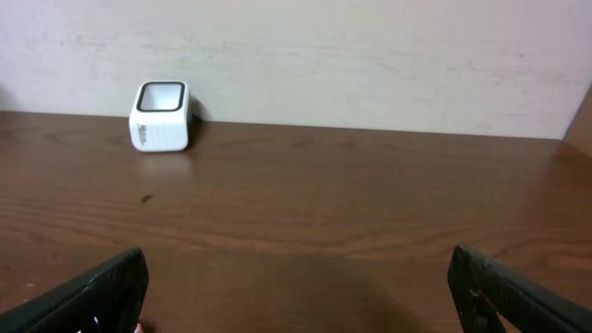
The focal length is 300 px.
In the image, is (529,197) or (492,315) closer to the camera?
(492,315)

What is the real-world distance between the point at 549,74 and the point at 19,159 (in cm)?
88.9

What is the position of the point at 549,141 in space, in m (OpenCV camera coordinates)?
(0.513, -0.047, 0.594)

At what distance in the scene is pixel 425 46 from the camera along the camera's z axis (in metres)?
0.513

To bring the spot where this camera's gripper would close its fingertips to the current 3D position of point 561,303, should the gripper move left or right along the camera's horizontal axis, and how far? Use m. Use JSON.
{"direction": "right", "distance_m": 0.055}

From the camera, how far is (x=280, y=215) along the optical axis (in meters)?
0.371

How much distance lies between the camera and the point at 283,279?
0.292 m

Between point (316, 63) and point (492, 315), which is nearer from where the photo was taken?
point (492, 315)

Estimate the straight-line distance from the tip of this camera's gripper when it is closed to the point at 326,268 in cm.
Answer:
22.5

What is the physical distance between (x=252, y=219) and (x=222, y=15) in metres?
0.354

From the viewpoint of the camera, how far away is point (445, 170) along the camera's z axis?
482mm

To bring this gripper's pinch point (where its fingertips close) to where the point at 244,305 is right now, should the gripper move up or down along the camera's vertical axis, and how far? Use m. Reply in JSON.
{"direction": "down", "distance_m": 0.090}

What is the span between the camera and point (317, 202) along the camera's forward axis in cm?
39.8

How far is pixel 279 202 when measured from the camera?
0.394 metres

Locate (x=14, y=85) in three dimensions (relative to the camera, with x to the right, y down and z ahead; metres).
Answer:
(-0.545, -0.156, 0.581)

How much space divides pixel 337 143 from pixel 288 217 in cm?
22.0

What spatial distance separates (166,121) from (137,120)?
0.042 meters

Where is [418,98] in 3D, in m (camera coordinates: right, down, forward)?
(0.234, -0.125, 0.560)

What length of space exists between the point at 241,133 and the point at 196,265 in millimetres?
309

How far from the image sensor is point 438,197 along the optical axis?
41.9cm

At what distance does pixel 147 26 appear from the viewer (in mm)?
516

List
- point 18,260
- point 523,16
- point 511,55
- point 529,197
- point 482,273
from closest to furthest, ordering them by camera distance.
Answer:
point 482,273
point 18,260
point 529,197
point 523,16
point 511,55

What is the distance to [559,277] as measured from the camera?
0.308m

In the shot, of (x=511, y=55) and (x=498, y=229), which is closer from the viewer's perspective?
(x=498, y=229)

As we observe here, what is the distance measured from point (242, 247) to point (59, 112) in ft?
1.787

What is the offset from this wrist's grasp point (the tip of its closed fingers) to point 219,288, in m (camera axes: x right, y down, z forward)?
(-0.069, 0.080, 0.185)

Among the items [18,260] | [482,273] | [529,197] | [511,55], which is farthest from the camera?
[511,55]
